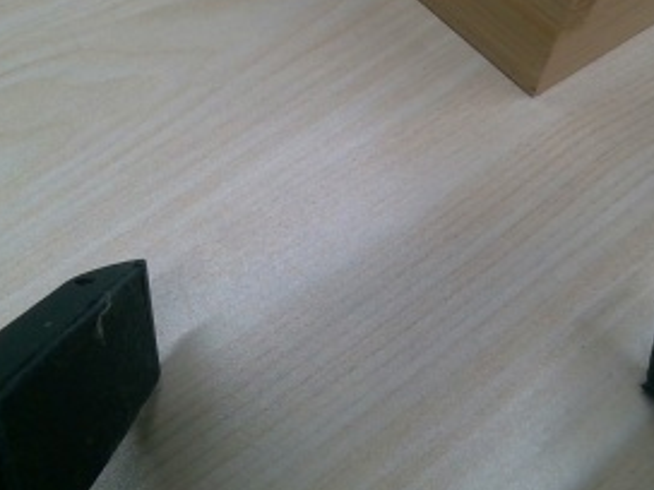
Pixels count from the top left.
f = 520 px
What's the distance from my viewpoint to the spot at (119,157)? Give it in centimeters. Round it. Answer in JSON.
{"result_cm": 12}
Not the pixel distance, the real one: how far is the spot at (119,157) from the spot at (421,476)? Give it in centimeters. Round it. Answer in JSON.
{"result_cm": 10}
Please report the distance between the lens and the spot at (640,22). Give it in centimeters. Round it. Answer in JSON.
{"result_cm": 13}
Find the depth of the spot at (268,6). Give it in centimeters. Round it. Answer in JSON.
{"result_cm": 15}
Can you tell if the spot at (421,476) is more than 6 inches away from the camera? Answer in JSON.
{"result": false}
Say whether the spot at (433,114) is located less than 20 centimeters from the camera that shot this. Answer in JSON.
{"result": true}
